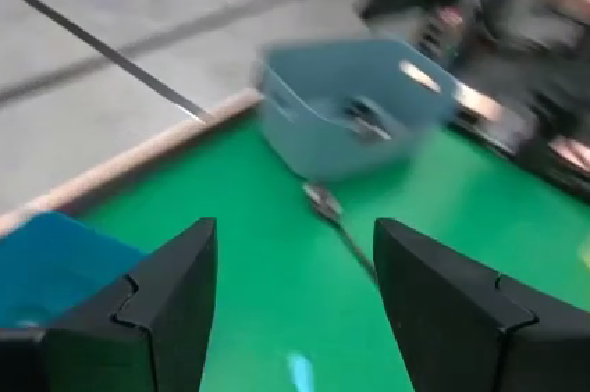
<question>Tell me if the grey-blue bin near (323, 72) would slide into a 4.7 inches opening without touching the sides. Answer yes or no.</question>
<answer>no</answer>
